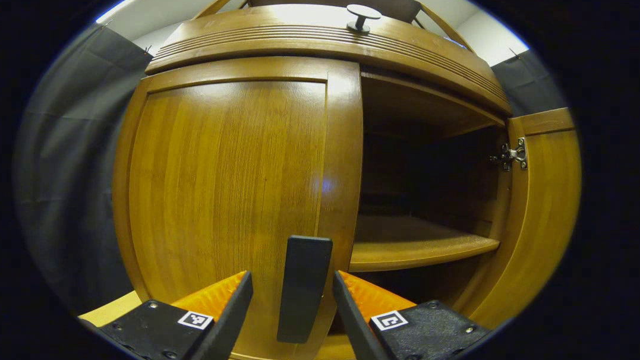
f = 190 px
the depth at the point at column 157, row 133?
Options: 13.1 cm | 28.6 cm | 6.0 cm | 62.7 cm

13.1 cm

Compared with the point at column 198, row 105, is the point at column 291, row 244 closer to the camera?
Options: No | Yes

Yes

Tell me how far into the scene the point at column 327, row 61 sits, measured from the camera.
Options: 6.9 cm | 14.9 cm

14.9 cm

What's the depth to the point at column 336, row 62?
Options: 15.0 cm | 9.2 cm

15.0 cm

Give me the depth of the point at column 273, row 246.
Options: 10.2 cm | 28.6 cm | 20.3 cm | 14.4 cm

14.4 cm

Depth reading at the point at column 241, row 84?
Options: 14.1 cm | 6.8 cm | 1.6 cm | 3.3 cm

14.1 cm

